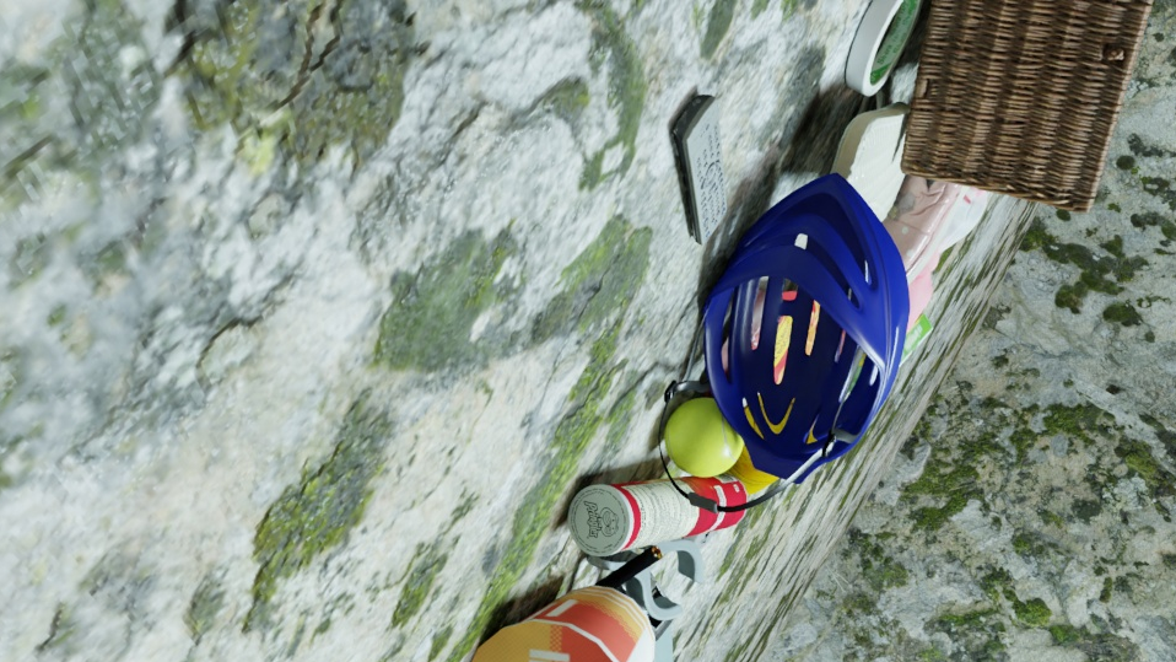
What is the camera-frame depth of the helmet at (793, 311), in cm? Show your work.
Opposite edges: (805, 184), (803, 478)
True span parallel to the image plane ≈ 21.3 cm
Apparent span = √((805 - 803)² + (478 - 184)²) = 294 px
Focal length ≈ 1130 px
Distance from the camera = focal length · true span / apparent span = 1130 · 21.3 / 294 = 81.9 cm
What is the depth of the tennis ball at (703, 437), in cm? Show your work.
Opposite edges: (679, 405), (726, 472)
True span parallel to the image plane ≈ 6.8 cm
Apparent span = √((726 - 679)² + (472 - 405)²) = 82 px
Distance from the camera = focal length · true span / apparent span = 1130 · 6.8 / 82 = 93.7 cm
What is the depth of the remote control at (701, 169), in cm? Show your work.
Opposite edges: (692, 96), (706, 241)
True span parallel to the image plane ≈ 8.8 cm
Apparent span = √((706 - 692)² + (241 - 96)²) = 146 px
Distance from the camera = focal length · true span / apparent span = 1130 · 8.8 / 146 = 68.1 cm
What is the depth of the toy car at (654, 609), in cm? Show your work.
Opposite edges: (630, 578), (669, 633)
True span parallel to the image plane ≈ 6.3 cm
Apparent span = √((669 - 630)² + (633 - 578)²) = 67 px
Distance from the camera = focal length · true span / apparent span = 1130 · 6.3 / 67 = 106.3 cm
